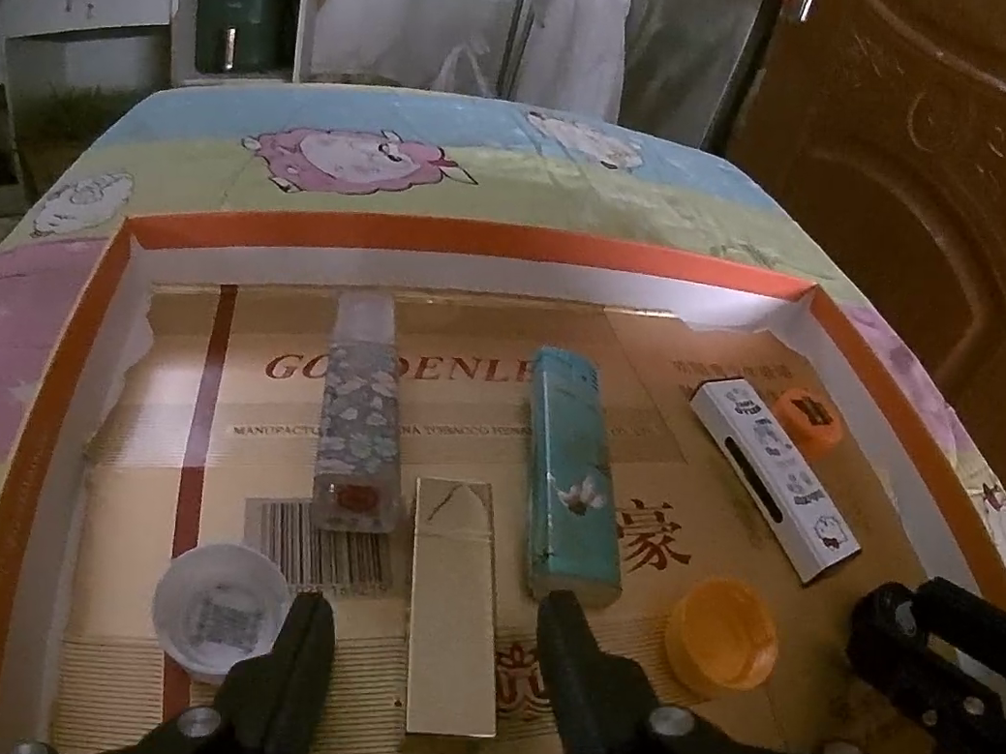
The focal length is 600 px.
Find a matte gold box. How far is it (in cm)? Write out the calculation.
Location: (452, 611)
Opposite edges: (409, 606), (494, 608)
Apparent span = √((494 − 409)² + (608 − 606)²) = 85 px
Actual span ≈ 1.8 cm
Distance from the camera = focal length × actual span ÷ apparent span = 600 × 1.8 ÷ 85 = 12.7 cm
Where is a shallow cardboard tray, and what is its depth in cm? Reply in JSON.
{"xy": [99, 378], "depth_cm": 15.9}
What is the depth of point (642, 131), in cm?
132.2
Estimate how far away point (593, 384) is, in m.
0.180
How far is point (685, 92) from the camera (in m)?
1.129
